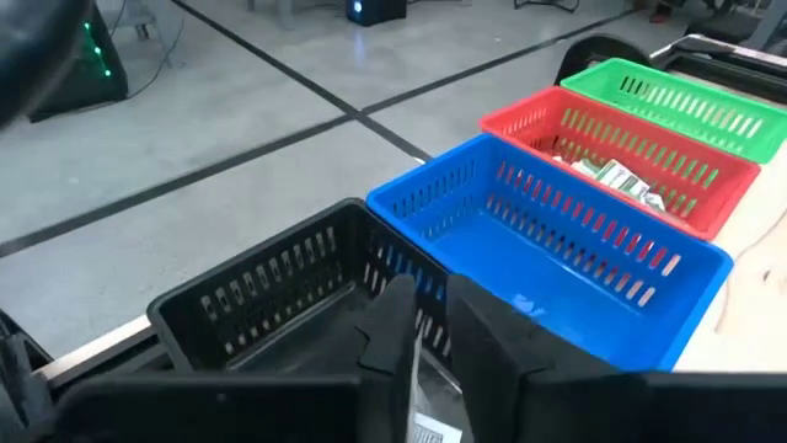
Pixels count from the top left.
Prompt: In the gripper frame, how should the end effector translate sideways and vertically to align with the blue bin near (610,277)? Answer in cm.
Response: 11.9 cm right and 5.6 cm down

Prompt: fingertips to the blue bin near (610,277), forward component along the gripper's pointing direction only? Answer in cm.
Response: 11.9 cm

